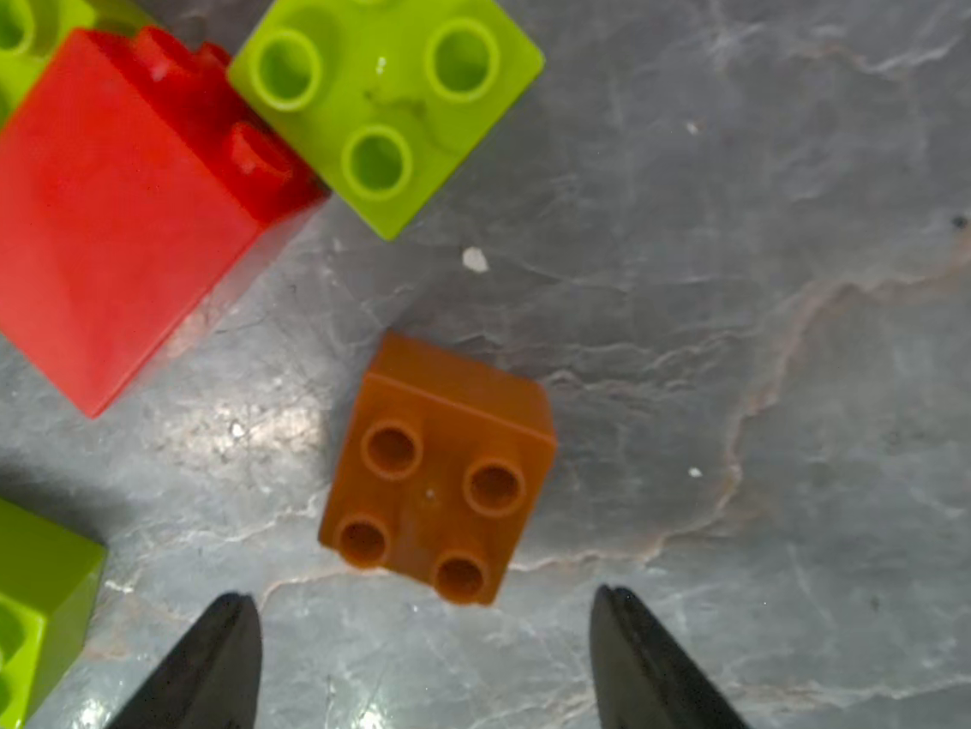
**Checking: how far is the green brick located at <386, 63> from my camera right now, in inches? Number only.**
3.0

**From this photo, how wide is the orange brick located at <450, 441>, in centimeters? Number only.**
3.0

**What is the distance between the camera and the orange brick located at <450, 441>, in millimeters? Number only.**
88

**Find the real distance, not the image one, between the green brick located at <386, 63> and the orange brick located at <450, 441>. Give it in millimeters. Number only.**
52

